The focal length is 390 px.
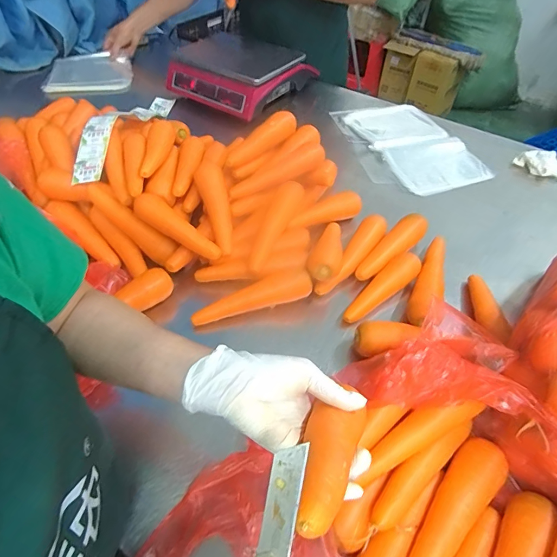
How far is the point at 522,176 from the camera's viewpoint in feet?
2.836

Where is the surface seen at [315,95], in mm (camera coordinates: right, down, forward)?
(104, -521, 1082)

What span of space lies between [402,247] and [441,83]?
6.887 ft

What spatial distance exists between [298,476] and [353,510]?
22.2cm

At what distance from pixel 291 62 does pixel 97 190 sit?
2.038 feet

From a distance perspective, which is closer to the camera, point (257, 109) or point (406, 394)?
point (406, 394)

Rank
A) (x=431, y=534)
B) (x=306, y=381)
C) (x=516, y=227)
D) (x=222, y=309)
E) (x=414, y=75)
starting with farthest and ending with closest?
(x=414, y=75), (x=516, y=227), (x=222, y=309), (x=431, y=534), (x=306, y=381)

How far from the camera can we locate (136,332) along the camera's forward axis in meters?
0.348

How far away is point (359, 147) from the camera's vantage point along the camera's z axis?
903 mm

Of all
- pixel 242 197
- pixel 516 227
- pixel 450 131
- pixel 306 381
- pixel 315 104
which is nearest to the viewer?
pixel 306 381

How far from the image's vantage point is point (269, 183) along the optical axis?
654 mm

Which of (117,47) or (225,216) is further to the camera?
(117,47)

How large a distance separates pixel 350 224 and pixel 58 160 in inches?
20.74

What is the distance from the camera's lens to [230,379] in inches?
12.13

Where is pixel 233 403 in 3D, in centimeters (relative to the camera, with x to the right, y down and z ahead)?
(-3.5, 9.5, 29.8)

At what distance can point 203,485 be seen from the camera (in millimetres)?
419

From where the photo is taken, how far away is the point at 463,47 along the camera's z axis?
7.764 ft

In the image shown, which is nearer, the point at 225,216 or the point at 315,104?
the point at 225,216

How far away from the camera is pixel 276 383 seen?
312 millimetres

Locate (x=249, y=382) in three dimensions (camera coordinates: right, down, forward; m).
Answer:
(-0.023, 0.082, 0.308)

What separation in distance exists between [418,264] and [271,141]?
341 mm

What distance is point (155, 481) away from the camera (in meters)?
0.440

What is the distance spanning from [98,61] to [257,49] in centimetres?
51.1
